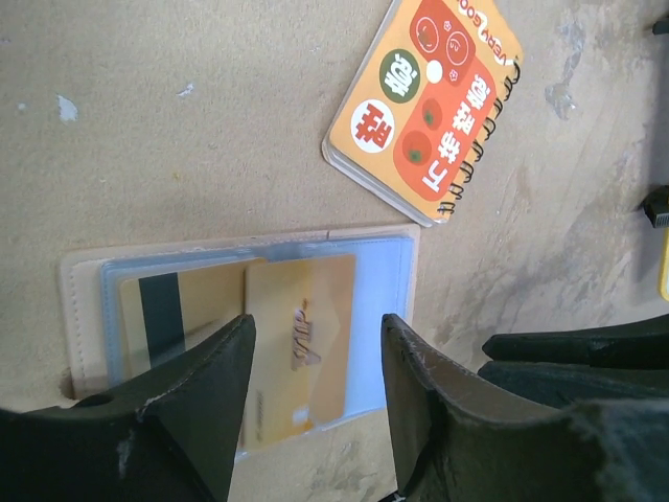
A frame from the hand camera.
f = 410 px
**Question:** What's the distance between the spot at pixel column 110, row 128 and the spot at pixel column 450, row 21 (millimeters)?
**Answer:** 150 mm.

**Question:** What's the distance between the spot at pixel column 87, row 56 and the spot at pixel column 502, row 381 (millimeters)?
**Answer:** 211 mm.

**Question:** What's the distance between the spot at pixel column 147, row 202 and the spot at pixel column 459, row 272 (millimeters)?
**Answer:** 176 mm.

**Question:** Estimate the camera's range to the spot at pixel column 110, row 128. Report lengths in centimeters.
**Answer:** 13.1 cm.

